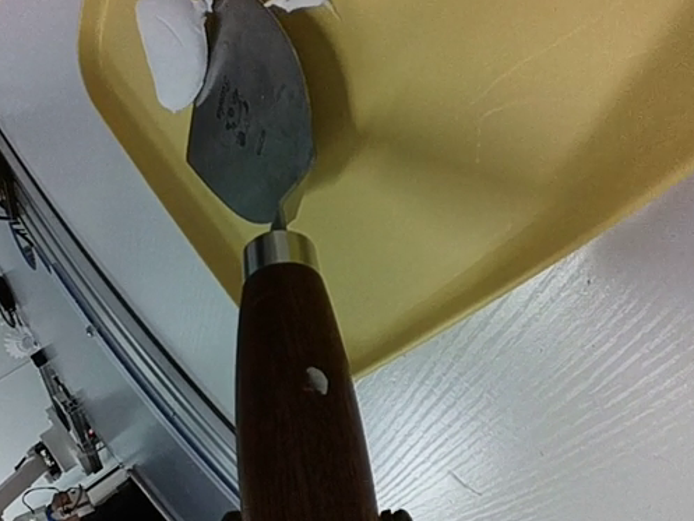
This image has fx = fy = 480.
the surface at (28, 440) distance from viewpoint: 65.1 in
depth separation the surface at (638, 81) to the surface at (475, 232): 1.8 in
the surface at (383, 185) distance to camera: 5.8 in
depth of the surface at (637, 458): 5.0 in
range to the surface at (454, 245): 5.6 in
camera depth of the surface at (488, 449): 6.7 in
